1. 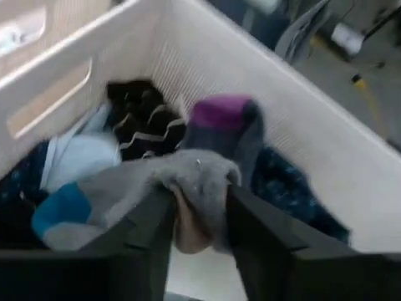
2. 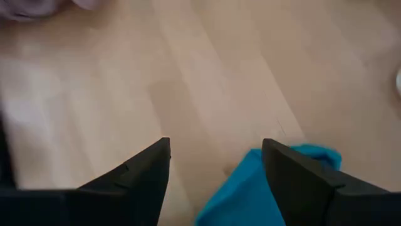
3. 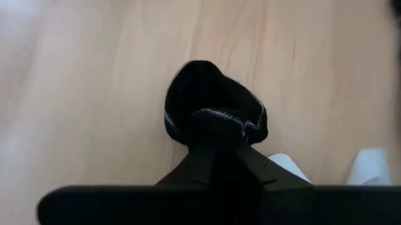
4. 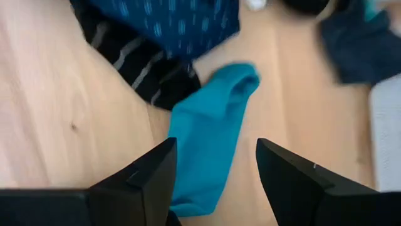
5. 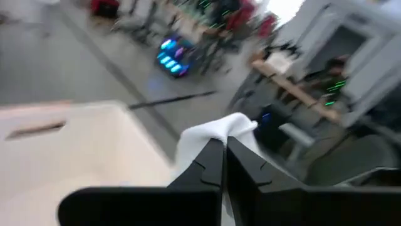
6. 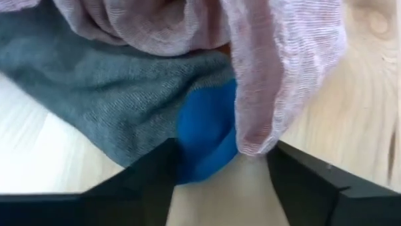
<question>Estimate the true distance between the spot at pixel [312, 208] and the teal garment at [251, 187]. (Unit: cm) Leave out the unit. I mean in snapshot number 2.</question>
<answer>15.3</answer>
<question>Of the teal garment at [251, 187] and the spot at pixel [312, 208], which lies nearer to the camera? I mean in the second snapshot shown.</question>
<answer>spot at pixel [312, 208]</answer>
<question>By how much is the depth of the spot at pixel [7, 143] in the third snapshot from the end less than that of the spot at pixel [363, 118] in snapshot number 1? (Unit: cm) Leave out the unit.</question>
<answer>198.7</answer>
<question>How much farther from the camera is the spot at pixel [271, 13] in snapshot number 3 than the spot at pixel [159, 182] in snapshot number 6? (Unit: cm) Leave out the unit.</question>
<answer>5.8</answer>
